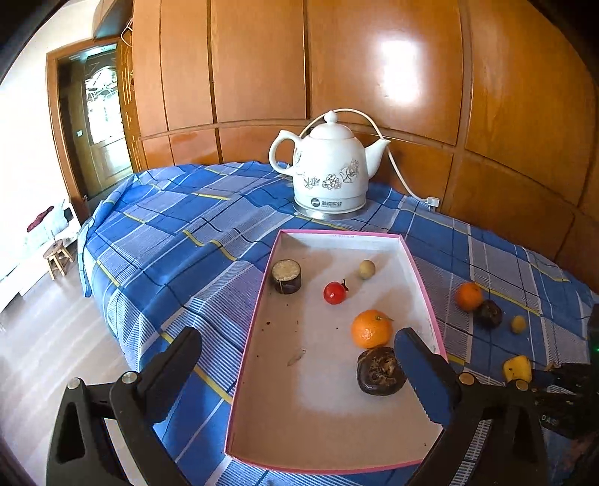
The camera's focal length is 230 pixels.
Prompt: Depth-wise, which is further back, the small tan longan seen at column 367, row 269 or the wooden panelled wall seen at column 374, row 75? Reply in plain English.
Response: The wooden panelled wall.

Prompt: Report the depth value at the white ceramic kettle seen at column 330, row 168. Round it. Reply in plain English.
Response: Roughly 37 centimeters from the viewpoint.

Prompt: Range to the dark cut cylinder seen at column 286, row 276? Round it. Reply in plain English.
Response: Looks like 27 centimeters.

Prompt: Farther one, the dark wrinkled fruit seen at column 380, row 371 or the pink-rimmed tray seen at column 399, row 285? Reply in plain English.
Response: The pink-rimmed tray is more distant.

